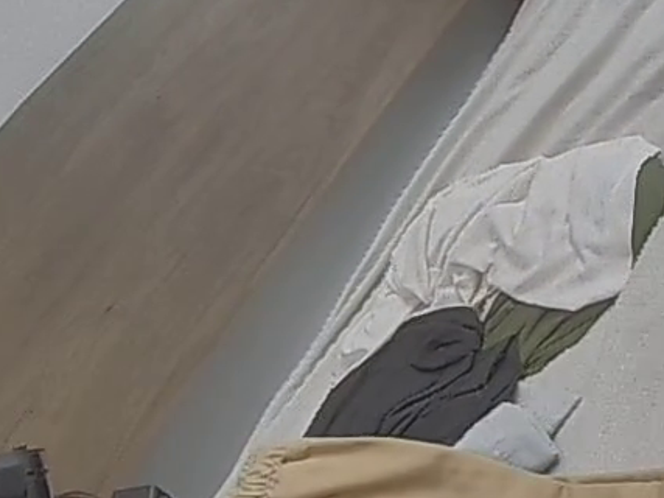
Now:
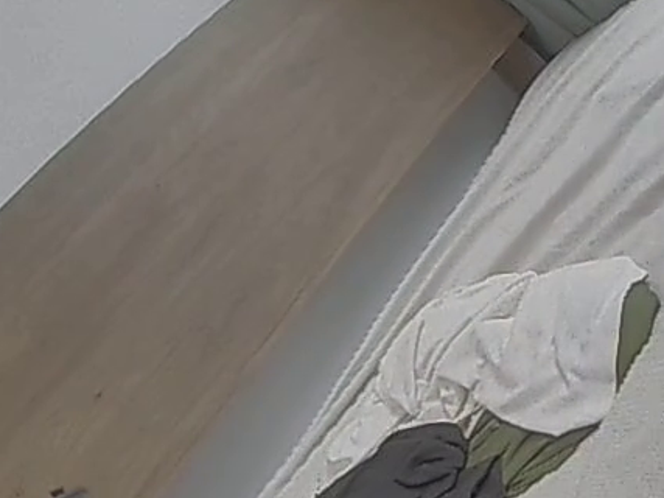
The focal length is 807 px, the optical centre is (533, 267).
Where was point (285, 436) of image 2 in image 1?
[299, 337]
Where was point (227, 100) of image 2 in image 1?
[225, 9]
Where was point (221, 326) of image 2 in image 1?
[228, 234]
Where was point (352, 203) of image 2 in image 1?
[355, 108]
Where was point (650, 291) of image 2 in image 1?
out of view
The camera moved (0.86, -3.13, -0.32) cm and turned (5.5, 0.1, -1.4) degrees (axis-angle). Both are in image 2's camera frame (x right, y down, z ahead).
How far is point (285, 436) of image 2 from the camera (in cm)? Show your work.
Match in image 1: (299, 337)
Lens distortion: too large to triangulate
Depth by eye: about 105.6 cm
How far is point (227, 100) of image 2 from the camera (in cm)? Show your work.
Match in image 1: (225, 9)
Lens distortion: too large to triangulate
Depth by eye: about 114.5 cm
